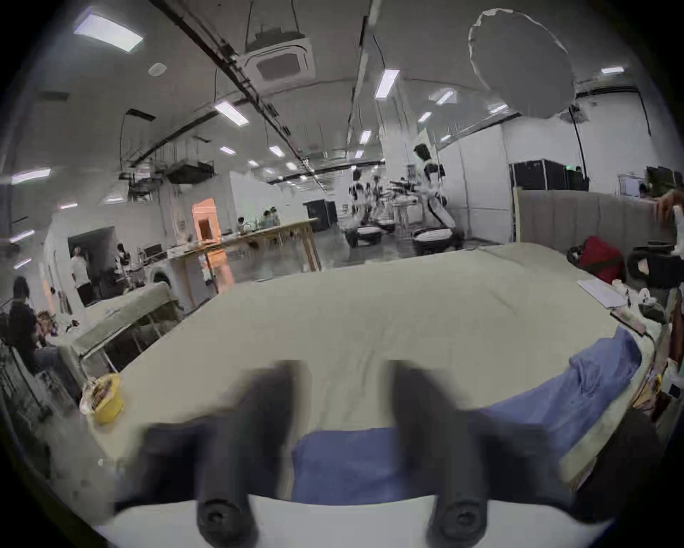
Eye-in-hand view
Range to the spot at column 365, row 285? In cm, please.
It's roughly 83.8cm from the lens.
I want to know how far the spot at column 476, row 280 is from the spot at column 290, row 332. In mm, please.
I get 689mm.
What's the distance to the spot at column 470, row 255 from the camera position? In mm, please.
968mm.
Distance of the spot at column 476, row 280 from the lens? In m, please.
I'd estimate 0.665m.
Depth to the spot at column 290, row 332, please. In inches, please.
It's roughly 22.9in from the lens.
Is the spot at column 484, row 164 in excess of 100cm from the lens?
Yes.
